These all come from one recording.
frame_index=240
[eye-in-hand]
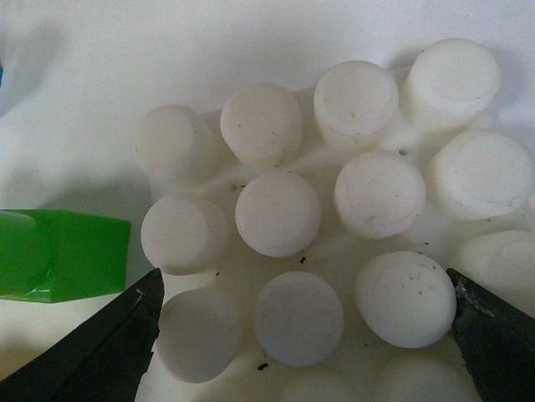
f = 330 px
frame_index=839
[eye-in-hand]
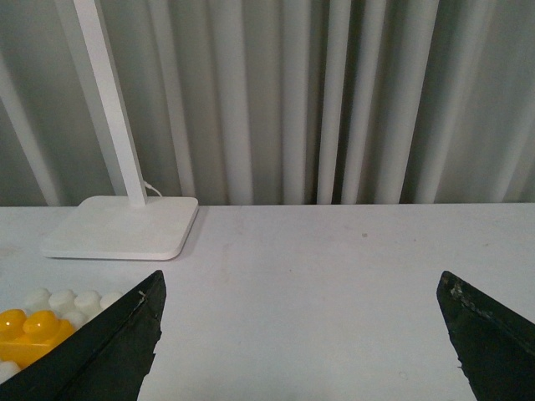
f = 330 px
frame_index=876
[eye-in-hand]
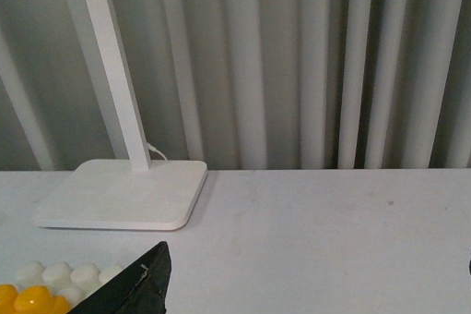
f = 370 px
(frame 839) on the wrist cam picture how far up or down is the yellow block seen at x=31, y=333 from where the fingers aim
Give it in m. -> down by 0.180
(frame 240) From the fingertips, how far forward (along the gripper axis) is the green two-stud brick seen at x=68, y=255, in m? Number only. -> 0.011
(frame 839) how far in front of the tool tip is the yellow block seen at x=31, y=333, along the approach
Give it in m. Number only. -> 0.123
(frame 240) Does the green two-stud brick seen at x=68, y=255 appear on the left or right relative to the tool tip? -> left
